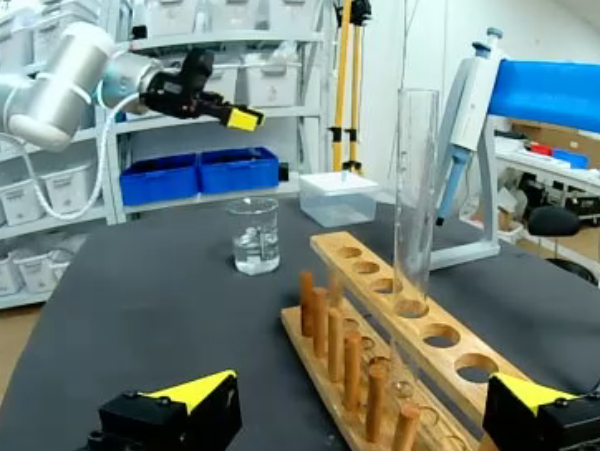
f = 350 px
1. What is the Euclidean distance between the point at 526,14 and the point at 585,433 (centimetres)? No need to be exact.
roughly 409 centimetres
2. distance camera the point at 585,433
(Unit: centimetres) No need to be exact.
roughly 4 centimetres
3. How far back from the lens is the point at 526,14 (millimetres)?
roughly 2599 millimetres
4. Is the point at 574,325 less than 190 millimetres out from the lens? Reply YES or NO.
NO
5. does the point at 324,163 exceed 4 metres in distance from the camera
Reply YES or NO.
NO
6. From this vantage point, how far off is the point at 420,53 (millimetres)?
roughly 2462 millimetres
